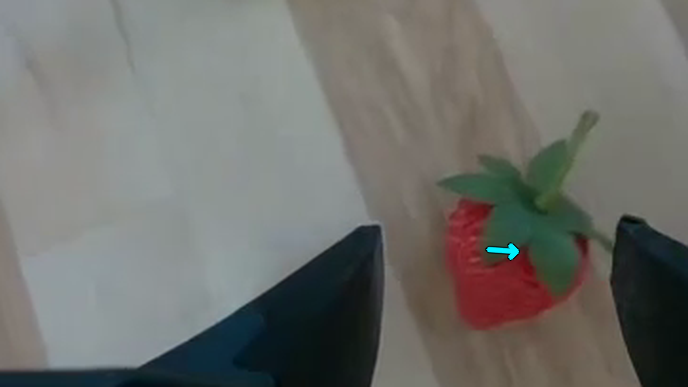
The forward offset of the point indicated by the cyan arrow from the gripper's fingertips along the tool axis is 1.1 cm.
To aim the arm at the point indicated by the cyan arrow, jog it 0.6 cm to the right and 0.7 cm down.
